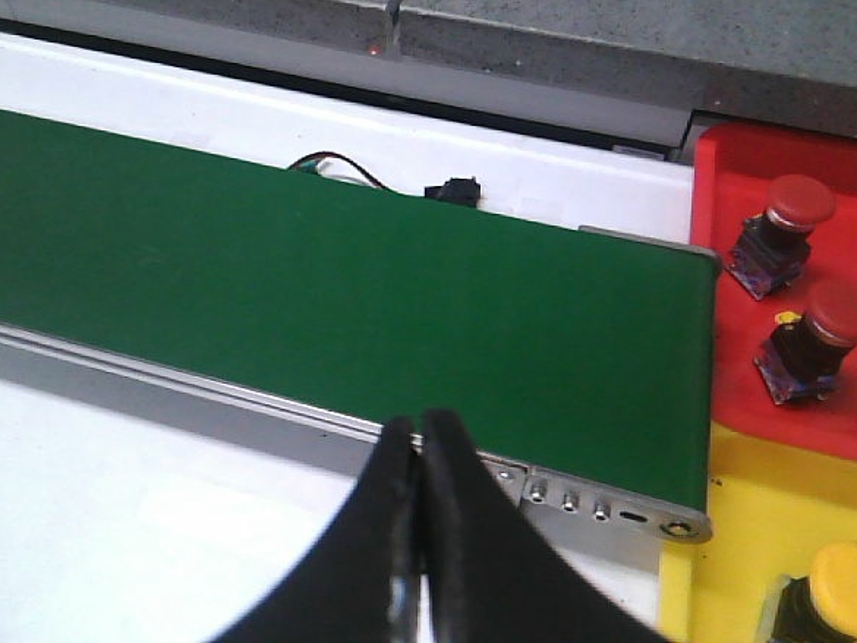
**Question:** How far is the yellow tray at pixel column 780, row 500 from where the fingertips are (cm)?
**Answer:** 33.4

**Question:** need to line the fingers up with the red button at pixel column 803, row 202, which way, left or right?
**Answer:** right

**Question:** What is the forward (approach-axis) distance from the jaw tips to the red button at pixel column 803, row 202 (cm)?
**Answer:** 30.4

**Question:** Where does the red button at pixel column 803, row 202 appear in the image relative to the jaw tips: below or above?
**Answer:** above

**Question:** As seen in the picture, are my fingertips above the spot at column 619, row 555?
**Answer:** yes

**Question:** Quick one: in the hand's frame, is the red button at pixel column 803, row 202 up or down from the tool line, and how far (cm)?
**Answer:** 3.5 down

